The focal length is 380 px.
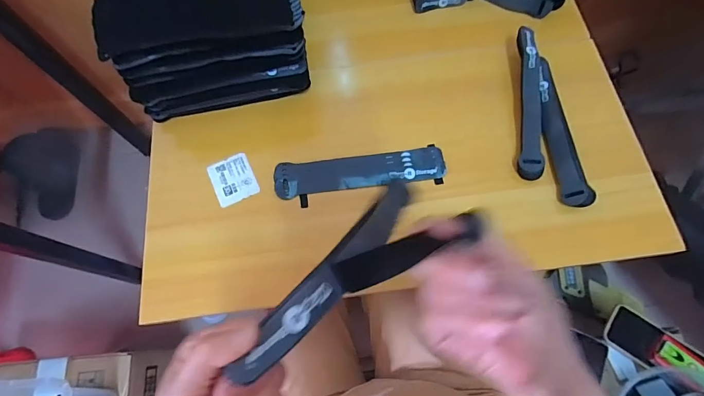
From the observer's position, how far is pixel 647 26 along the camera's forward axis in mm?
1035

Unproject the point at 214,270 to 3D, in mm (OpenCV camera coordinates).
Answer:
(-148, 78, 406)

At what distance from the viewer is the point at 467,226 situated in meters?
0.205

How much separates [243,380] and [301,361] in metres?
0.303

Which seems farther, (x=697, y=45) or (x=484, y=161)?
(x=697, y=45)

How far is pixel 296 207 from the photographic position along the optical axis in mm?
437

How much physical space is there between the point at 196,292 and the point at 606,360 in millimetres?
699

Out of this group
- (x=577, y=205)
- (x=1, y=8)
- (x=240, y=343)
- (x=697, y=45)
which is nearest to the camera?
(x=240, y=343)

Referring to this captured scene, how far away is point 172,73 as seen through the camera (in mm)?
426

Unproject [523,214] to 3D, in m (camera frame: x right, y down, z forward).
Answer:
(0.197, 0.019, 0.432)

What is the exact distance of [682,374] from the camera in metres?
0.613

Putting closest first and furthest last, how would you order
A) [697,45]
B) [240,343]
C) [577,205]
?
[240,343] → [577,205] → [697,45]

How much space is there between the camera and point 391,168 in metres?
0.448

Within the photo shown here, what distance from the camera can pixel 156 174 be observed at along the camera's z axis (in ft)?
1.516

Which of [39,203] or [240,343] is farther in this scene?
[39,203]

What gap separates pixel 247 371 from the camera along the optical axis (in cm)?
19.0

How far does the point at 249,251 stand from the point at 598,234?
0.385m

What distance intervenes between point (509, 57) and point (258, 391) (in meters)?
0.492

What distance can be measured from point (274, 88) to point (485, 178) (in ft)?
0.921

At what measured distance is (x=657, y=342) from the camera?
65.4cm

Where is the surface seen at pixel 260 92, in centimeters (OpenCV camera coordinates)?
(-11.4, -13.2, 47.0)

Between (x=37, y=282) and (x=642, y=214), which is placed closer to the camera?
(x=642, y=214)

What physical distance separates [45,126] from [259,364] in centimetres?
118.3
